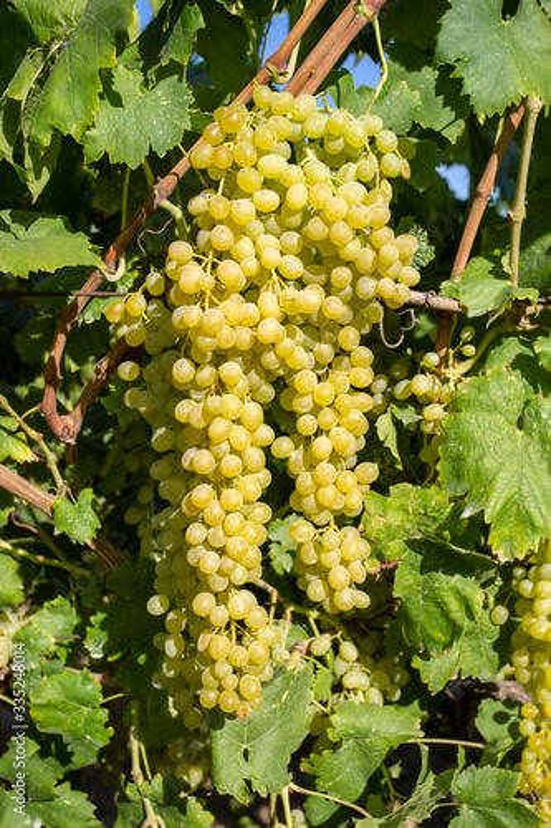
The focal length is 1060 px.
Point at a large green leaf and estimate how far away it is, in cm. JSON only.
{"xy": [447, 615], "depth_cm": 63.9}
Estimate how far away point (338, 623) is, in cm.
70.8
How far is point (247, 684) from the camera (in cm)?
58.2
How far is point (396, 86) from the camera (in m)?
0.648
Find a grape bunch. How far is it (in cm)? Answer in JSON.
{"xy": [250, 360], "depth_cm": 58.4}
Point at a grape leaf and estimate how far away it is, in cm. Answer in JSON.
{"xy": [262, 739], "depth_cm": 64.9}
